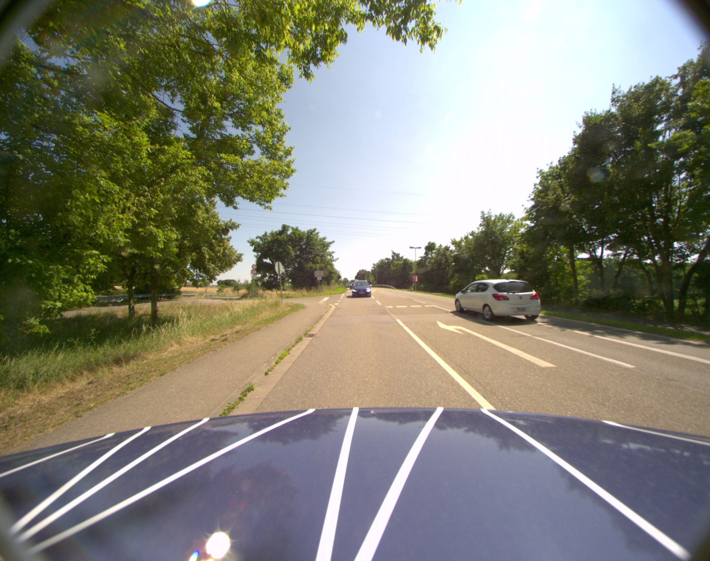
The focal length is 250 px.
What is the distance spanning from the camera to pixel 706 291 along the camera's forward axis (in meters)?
11.0

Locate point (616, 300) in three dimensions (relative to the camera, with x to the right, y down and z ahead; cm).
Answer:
(1320, 88, 1264)

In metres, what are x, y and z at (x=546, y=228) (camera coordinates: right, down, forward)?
(11.53, -3.30, 15.14)

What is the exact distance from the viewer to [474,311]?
32.3ft

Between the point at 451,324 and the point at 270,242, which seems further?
the point at 270,242

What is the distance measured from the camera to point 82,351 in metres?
8.53

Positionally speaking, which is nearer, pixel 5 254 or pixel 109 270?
pixel 5 254

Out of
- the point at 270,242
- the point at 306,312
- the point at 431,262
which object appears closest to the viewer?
the point at 306,312

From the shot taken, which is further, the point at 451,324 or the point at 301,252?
the point at 301,252

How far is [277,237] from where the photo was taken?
3178 cm

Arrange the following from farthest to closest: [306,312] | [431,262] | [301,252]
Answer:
[431,262], [301,252], [306,312]

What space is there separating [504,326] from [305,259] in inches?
1357

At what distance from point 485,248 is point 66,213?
28890mm

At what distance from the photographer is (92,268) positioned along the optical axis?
4310 mm

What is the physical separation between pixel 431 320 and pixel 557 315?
4.13 m

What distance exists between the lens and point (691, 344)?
5.82 meters

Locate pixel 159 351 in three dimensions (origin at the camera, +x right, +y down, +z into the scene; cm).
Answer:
(-524, 181, 664)

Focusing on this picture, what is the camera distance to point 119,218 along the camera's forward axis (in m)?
4.77

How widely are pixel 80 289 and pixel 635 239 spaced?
2179 cm

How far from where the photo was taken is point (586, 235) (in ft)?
43.4

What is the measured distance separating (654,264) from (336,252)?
31.6 meters

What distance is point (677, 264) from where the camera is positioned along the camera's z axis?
11.9 metres

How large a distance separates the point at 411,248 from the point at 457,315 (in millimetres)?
25284
